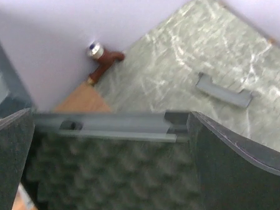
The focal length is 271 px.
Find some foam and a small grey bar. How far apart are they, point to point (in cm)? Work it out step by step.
Foam: at (118, 177), depth ~ 35.8 cm
Small grey bar: at (223, 90), depth ~ 49.6 cm
Difference in the image plane ~ 22.2 cm
Depth difference = 49.6 - 35.8 = 13.8 cm
Total distance = sqrt(difference in the image plane**2 + depth difference**2) = sqrt(22.2**2 + 13.8**2) = 26.1 cm
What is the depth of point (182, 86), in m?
0.55
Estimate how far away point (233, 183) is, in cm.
8.8
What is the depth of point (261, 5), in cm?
48.8
